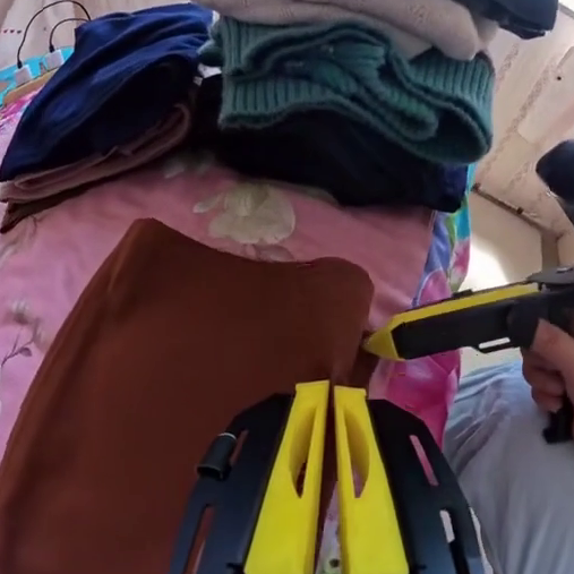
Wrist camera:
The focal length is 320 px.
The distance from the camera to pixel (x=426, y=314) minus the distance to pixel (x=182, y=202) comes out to -13.4 centimeters.
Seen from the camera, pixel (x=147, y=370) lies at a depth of 20.3 centimeters.
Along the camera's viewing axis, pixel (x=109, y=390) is 19.9 centimeters out.
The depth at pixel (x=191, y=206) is 30.4 centimeters.
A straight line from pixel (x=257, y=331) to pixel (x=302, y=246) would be 9.5 centimeters long.
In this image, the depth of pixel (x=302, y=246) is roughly 27.7 centimeters.
